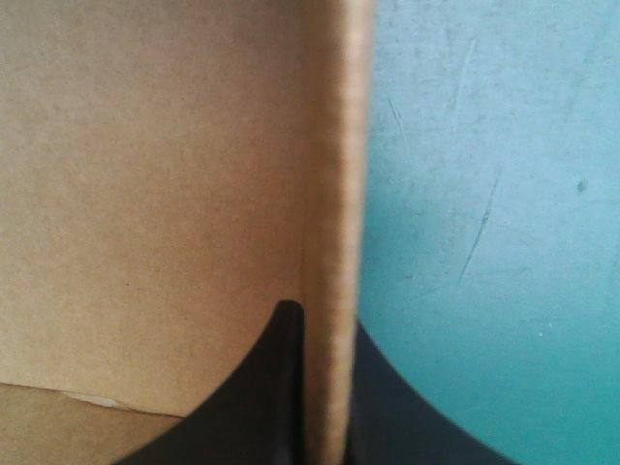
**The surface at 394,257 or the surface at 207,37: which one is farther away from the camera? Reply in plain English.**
The surface at 394,257.

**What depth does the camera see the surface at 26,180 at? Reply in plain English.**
Approximately 17.8 centimetres.

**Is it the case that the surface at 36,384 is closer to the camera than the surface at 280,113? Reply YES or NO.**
NO

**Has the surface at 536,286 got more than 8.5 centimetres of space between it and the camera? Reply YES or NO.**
YES

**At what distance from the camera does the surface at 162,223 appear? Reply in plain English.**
Around 17.8 centimetres.

